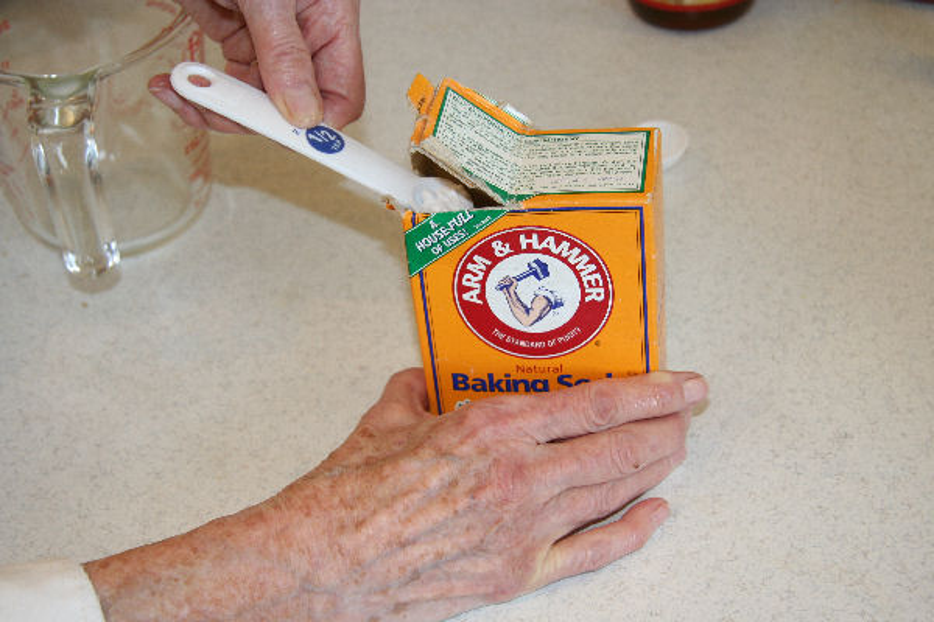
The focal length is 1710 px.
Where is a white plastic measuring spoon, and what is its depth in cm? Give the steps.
Pixel: (315, 140)
Opposite edges: (172, 72), (467, 209)
Size in the image = √((467 - 172)² + (209 - 72)²) = 325 px
Actual size ≈ 12.0 cm
Depth = focal length · actual size / size in the image = 1710 · 12.0 / 325 = 63.1 cm
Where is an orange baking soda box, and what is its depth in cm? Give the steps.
Pixel: (531, 251)
Opposite edges: (506, 104), (559, 387)
Size in the image = √((559 - 506)² + (387 - 104)²) = 288 px
Actual size ≈ 10.1 cm
Depth = focal length · actual size / size in the image = 1710 · 10.1 / 288 = 60.0 cm
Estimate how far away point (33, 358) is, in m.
0.72
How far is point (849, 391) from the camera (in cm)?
66.2
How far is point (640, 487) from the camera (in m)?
0.63
